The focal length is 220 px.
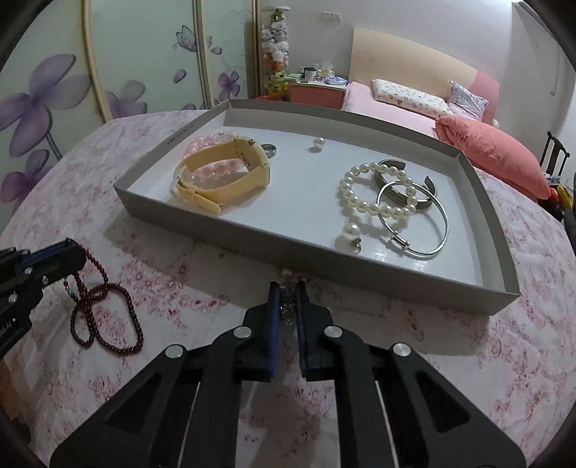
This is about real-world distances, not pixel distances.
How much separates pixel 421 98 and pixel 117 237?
6.101 feet

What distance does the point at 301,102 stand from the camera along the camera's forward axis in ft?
5.271

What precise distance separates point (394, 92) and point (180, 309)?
5.716ft

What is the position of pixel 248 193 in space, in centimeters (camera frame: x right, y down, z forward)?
(-3.3, -3.3, 18.1)

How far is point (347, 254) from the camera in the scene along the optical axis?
104 mm

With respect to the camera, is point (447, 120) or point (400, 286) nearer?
point (400, 286)

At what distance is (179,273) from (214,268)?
25mm

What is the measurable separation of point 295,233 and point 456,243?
0.461 feet

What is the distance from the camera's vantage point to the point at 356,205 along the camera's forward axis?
0.540 feet

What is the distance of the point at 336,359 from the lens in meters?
0.068

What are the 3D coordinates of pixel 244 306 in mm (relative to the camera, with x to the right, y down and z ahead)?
(-25, 42, 123)

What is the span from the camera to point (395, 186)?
185 mm

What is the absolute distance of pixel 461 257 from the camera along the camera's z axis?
142 mm

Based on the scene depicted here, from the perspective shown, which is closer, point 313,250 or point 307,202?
point 313,250

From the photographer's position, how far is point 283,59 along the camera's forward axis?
146.9 centimetres

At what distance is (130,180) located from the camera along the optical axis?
0.158 metres

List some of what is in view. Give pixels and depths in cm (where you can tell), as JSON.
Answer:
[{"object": "pearl bracelet", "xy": [374, 190]}, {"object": "dark red bead necklace", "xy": [104, 317]}, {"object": "small silver chain", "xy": [287, 306]}, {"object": "box", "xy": [251, 241], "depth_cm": 12.4}, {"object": "yellow watch", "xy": [223, 172], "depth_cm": 19.5}]

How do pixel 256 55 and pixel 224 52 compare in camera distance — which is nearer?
pixel 224 52
